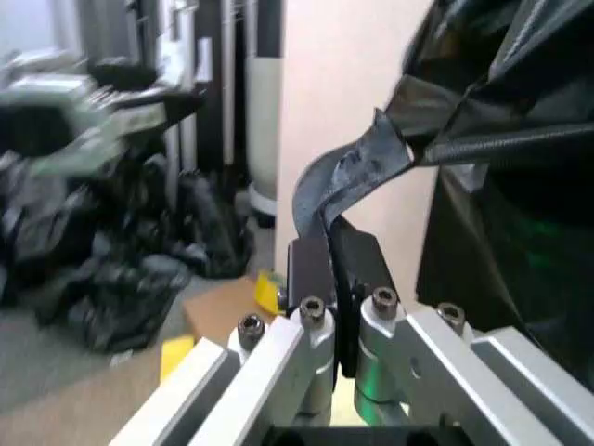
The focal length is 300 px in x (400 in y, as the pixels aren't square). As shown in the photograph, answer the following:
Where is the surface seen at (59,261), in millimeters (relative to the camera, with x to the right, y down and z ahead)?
(-554, 66, 707)

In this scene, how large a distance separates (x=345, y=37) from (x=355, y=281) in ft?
1.865

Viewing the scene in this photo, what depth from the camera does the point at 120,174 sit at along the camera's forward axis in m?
0.875

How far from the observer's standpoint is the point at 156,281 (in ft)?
2.780

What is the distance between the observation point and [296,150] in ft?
2.403

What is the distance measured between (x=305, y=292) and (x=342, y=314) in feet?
0.046

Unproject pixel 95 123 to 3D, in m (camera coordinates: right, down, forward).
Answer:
(-0.113, -0.043, 0.171)

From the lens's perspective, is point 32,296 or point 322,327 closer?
point 322,327

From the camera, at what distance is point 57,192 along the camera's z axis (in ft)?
2.295

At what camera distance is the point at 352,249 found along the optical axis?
11.3 centimetres

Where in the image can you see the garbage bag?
(506, 88)

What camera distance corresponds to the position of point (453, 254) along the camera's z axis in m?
0.388

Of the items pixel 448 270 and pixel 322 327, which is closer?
pixel 322 327

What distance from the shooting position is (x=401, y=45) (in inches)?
19.43

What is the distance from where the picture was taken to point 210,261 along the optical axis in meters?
0.911

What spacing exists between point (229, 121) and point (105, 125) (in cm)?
108.2

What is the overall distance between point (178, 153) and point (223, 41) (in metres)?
0.360

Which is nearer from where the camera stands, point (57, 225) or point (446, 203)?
point (446, 203)
